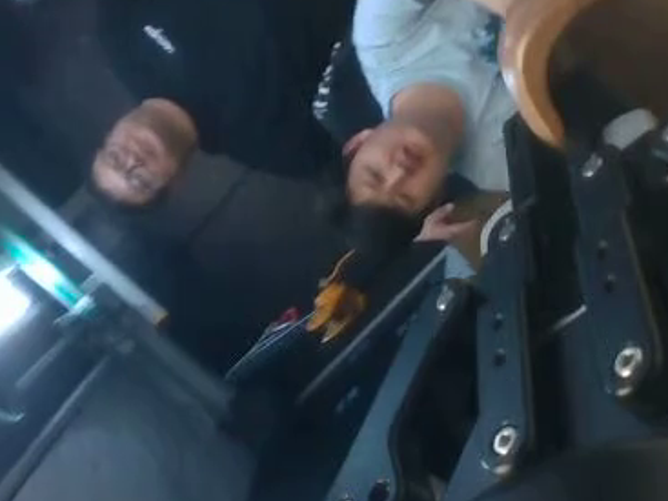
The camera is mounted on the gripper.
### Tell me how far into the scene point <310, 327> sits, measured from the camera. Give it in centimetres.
286.7

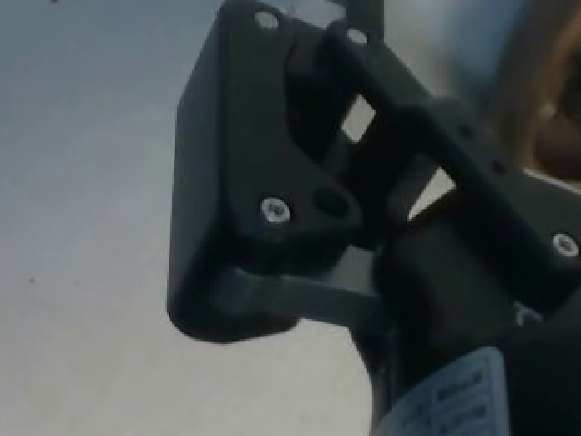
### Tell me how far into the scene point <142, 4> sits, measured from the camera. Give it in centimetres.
24.8

